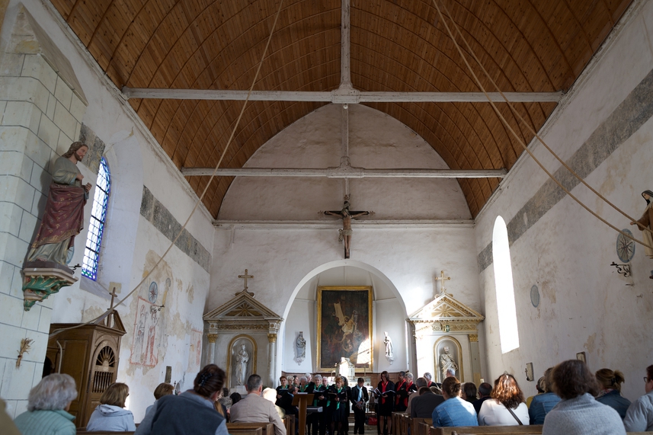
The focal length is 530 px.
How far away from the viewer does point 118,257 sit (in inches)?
356

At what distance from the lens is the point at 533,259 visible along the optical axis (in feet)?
32.7

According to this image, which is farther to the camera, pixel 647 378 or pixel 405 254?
pixel 405 254

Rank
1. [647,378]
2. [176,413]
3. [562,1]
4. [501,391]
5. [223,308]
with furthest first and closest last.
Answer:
[223,308]
[562,1]
[501,391]
[647,378]
[176,413]

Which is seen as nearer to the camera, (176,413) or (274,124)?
(176,413)

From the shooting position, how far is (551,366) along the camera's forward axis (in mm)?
9079

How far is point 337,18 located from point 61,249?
8356 millimetres

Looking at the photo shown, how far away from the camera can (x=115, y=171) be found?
9.42 meters

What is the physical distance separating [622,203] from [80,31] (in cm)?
754

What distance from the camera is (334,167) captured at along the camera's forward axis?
14.1 m

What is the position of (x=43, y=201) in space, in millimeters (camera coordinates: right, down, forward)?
(-2909, -161, 5676)

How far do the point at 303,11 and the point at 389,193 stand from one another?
17.9ft

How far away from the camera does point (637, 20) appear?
254 inches

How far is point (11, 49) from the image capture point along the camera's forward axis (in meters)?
6.01

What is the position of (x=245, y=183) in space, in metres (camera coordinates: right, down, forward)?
(-2.21, -0.92, 14.92)

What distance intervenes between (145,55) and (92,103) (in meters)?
1.51

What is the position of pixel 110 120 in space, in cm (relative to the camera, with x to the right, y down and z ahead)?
(-333, -150, 854)

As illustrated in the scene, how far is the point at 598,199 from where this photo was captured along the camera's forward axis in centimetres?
738

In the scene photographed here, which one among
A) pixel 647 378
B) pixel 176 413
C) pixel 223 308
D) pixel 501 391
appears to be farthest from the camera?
pixel 223 308

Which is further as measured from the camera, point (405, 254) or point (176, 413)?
point (405, 254)

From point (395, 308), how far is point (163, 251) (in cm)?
812

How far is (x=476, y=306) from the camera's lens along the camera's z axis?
1355 centimetres

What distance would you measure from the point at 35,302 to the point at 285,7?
7678mm
